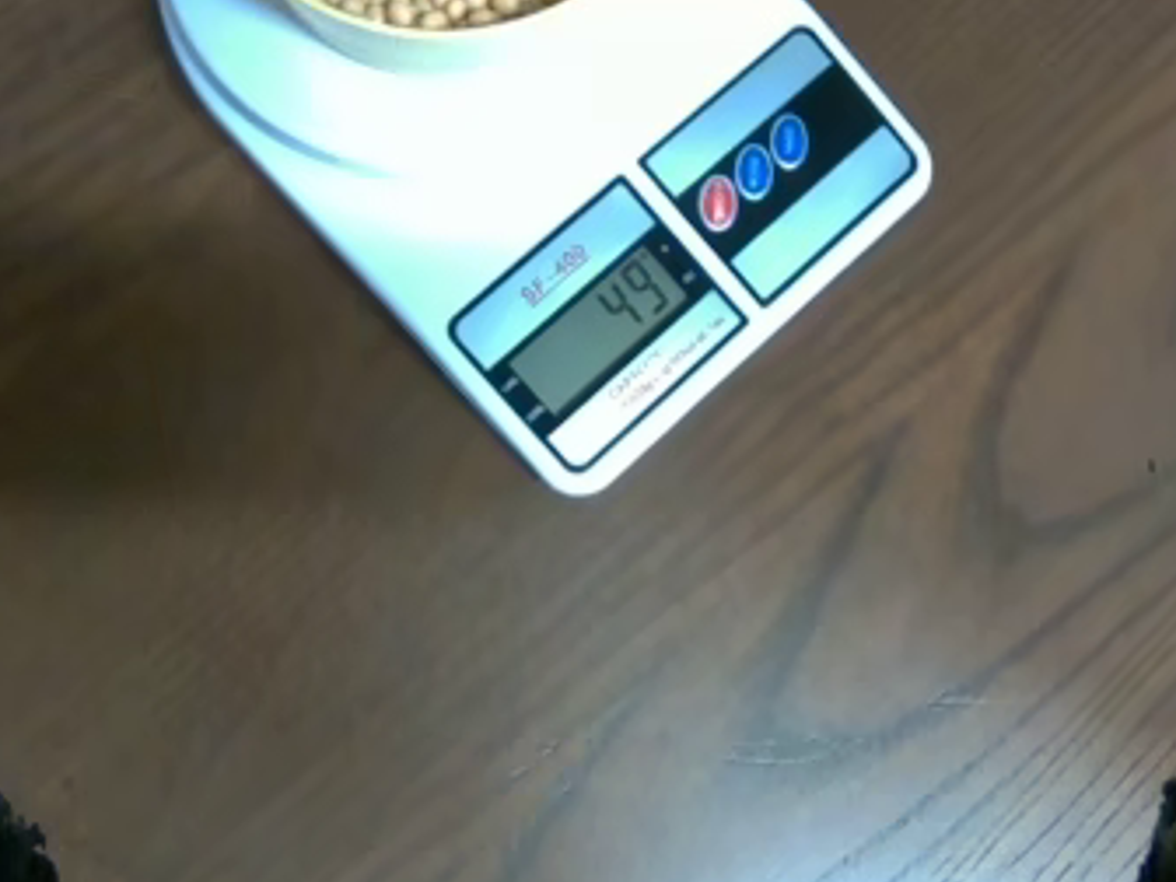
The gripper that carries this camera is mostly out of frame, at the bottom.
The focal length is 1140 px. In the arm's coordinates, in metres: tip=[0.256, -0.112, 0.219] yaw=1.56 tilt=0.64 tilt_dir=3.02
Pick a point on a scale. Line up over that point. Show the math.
Scale: pixel (596, 204)
Spot straight below the gripper: (530, 741)
Gap right in the image ≈ 0.015 m
Gap up in the image ≈ 0.148 m
Image right, in the arm's axes = (cos(yaw), sin(yaw)) = (cos(1.56), sin(1.56)) = (0.011, 1.000)
Image up, in the arm's axes = (-sin(yaw), cos(yaw)) = (-1.000, 0.011)
Move = gap right · image right + gap up · image up = 0.015 · (0.011, 1.000) + 0.148 · (-1.000, 0.011) = (-0.148, 0.017) m
Goal = tip + move = (0.256, -0.112) + (-0.148, 0.017) = (0.108, -0.095) m
Length of the move = √((-0.148)² + 0.017²) = 0.149 m
Lined up before the move (within 0.02 m)? 0.149 ≥ 0.02, so no
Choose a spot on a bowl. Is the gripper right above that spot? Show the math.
Bowl: pixel (369, 40)
Spot straight below the gripper: (530, 741)
Gap right in the image ≈ -0.043 m
Gap up in the image ≈ 0.165 m
Image right, in the arm's axes = (cos(yaw), sin(yaw)) = (cos(1.56), sin(1.56)) = (0.011, 1.000)
Image up, in the arm's axes = (-sin(yaw), cos(yaw)) = (-1.000, 0.011)
Move = gap right · image right + gap up · image up = -0.043 · (0.011, 1.000) + 0.165 · (-1.000, 0.011) = (-0.165, -0.041) m
Goal = tip + move = (0.256, -0.112) + (-0.165, -0.041) = (0.091, -0.153) m
Length of the move = √((-0.165)² + (-0.041)²) = 0.170 m
Lined up (within 0.02 m)? 0.170 ≥ 0.02, so no
